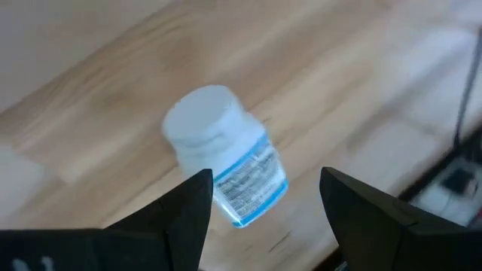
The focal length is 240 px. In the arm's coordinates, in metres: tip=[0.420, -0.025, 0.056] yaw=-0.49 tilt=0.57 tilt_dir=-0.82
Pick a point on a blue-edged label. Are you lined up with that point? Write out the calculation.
Blue-edged label: at (251, 184)
Where the gripper would land: (239, 152)
Error right in the image: about 0.006 m
Error up in the image: about -0.023 m
Image right, in the arm's axes = (cos(yaw), sin(yaw)) = (cos(-0.49), sin(-0.49)) = (0.882, -0.471)
Image up, in the arm's axes = (-sin(yaw), cos(yaw)) = (0.471, 0.882)
Move = error right * image right + error up * image up = 0.006 * (0.882, -0.471) + (-0.023) * (0.471, 0.882) = (-0.006, -0.023) m
Goal = tip + move = (0.420, -0.025) + (-0.006, -0.023) = (0.414, -0.048) m
Length of the move = sqrt((-0.006)^2 + (-0.023)^2) = 0.024 m
Lined up (within 0.02 m)? 0.024 >= 0.02, so no
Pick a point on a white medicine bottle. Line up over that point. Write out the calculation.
White medicine bottle: at (216, 135)
Where the gripper would land: (239, 152)
Error right in the image: about -0.011 m
Error up in the image: about 0.011 m
Image right, in the arm's axes = (cos(yaw), sin(yaw)) = (cos(-0.49), sin(-0.49)) = (0.882, -0.471)
Image up, in the arm's axes = (-sin(yaw), cos(yaw)) = (0.471, 0.882)
Move = error right * image right + error up * image up = -0.011 * (0.882, -0.471) + 0.011 * (0.471, 0.882) = (-0.005, 0.015) m
Goal = tip + move = (0.420, -0.025) + (-0.005, 0.015) = (0.415, -0.010) m
Length of the move = sqrt((-0.005)^2 + 0.015^2) = 0.016 m
Lined up before moving (within 0.02 m)? 0.016 < 0.02, so yes
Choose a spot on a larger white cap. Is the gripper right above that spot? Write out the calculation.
Larger white cap: at (206, 115)
Where the gripper would land: (239, 152)
Error right in the image: about -0.011 m
Error up in the image: about 0.018 m
Image right, in the arm's axes = (cos(yaw), sin(yaw)) = (cos(-0.49), sin(-0.49)) = (0.882, -0.471)
Image up, in the arm's axes = (-sin(yaw), cos(yaw)) = (0.471, 0.882)
Move = error right * image right + error up * image up = -0.011 * (0.882, -0.471) + 0.018 * (0.471, 0.882) = (-0.001, 0.021) m
Goal = tip + move = (0.420, -0.025) + (-0.001, 0.021) = (0.419, -0.004) m
Length of the move = sqrt((-0.001)^2 + 0.021^2) = 0.021 m
Lined up (within 0.02 m)? 0.021 >= 0.02, so no
